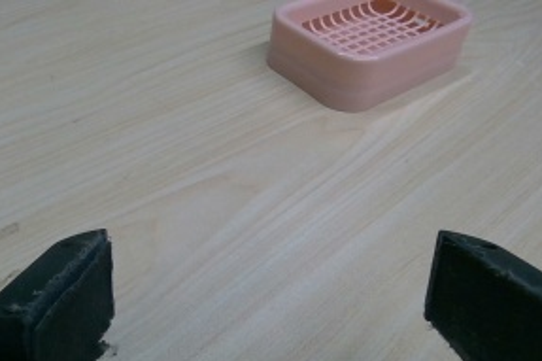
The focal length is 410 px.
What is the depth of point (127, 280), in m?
0.172
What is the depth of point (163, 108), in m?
0.247
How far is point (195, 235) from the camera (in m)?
0.188
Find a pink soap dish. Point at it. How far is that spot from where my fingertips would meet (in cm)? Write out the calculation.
Where the fingertips would meet: at (269, 254), depth ~ 11.4 cm
Pink soap dish: at (321, 46), depth ~ 23.8 cm
Forward = object depth - fingertip depth = 23.8 - 11.4 = 12.4 cm
Right of the fingertips ~ 4.1 cm
Down from the fingertips ~ -11.3 cm
Total distance = sqrt(forward**2 + right**2 + down**2) = sqrt(12.4**2 + 4.1**2 + (-11.3)**2) = 17.3 cm
